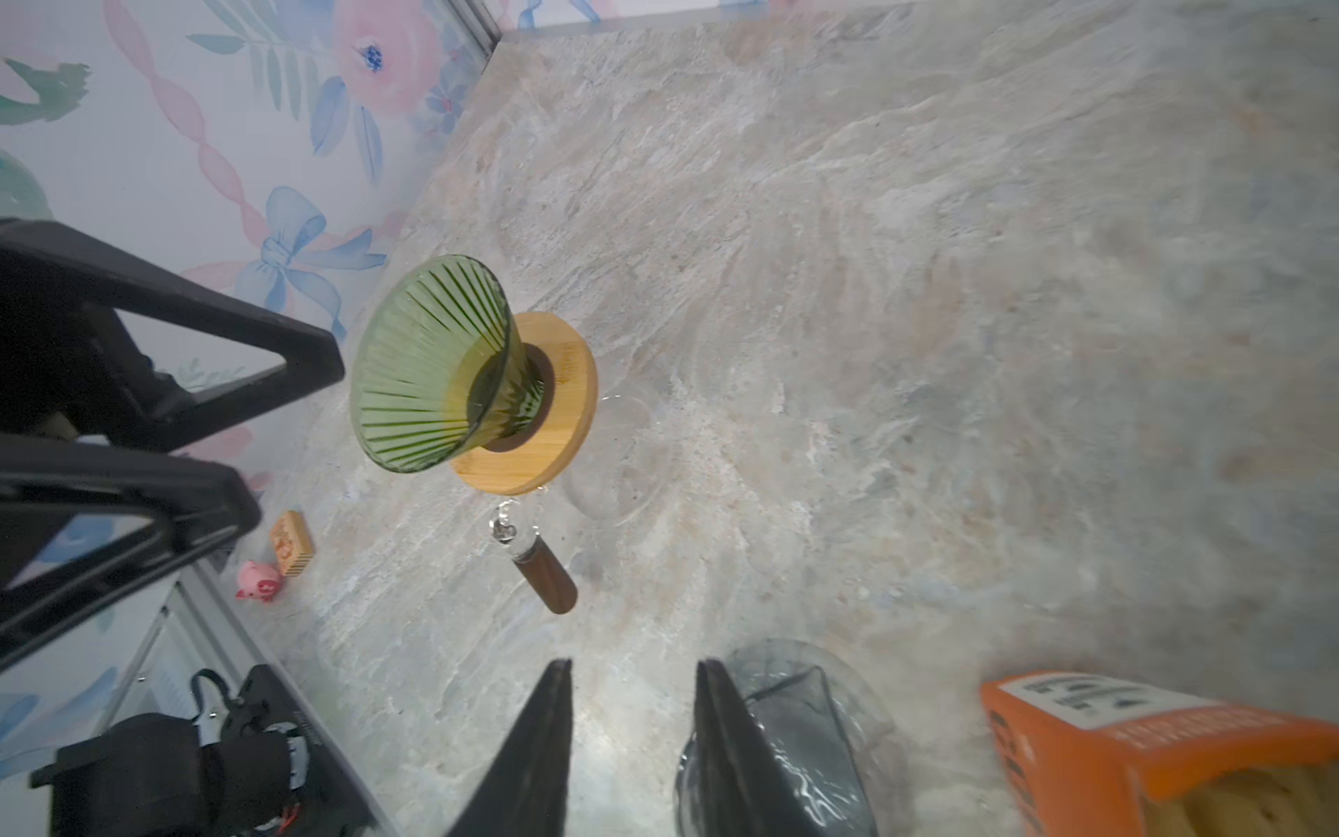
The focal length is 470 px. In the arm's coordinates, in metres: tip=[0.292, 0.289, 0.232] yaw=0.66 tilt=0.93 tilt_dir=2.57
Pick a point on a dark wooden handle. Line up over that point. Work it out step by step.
Dark wooden handle: pixel (541, 568)
Spot straight below the gripper: (777, 644)
Error right in the image ≈ -0.118 m
Error up in the image ≈ 0.040 m
Image right, in the arm's axes = (cos(yaw), sin(yaw)) = (cos(0.66), sin(0.66)) = (0.790, 0.613)
Image up, in the arm's axes = (-sin(yaw), cos(yaw)) = (-0.613, 0.790)
Move = error right × image right + error up × image up = -0.118 × (0.790, 0.613) + 0.040 × (-0.613, 0.790) = (-0.118, -0.041) m
New position = tip + move = (0.292, 0.289) + (-0.118, -0.041) = (0.174, 0.248) m
Distance to move = √((-0.118)² + (-0.041)²) = 0.125 m
Lined up before moving (within 0.02 m)? 0.125 ≥ 0.02, so no
